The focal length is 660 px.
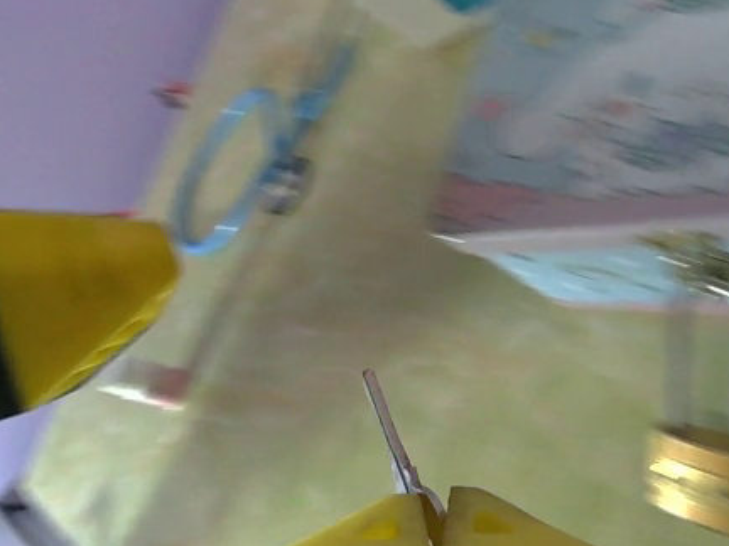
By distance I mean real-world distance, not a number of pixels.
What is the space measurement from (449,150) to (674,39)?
8.3 cm

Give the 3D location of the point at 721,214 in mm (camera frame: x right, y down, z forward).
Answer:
(83, -14, 147)

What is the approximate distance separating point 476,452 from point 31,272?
0.18 m

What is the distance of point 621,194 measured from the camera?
17.0 centimetres

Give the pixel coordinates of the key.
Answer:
[392,444]

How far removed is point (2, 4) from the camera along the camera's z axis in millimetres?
719

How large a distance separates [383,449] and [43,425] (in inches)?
21.87

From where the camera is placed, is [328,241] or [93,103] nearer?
[328,241]

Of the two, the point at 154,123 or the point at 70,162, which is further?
the point at 154,123

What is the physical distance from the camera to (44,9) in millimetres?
744

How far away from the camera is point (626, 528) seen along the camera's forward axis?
0.21 meters

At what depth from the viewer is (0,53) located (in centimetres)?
71.8

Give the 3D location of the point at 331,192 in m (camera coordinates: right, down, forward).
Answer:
(-0.021, -0.053, 0.435)

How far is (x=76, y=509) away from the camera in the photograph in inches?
21.49

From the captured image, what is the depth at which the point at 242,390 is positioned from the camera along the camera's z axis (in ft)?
1.40

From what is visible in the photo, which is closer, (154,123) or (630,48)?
(630,48)

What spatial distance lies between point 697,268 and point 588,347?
7.7 cm

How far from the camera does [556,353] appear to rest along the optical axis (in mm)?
257
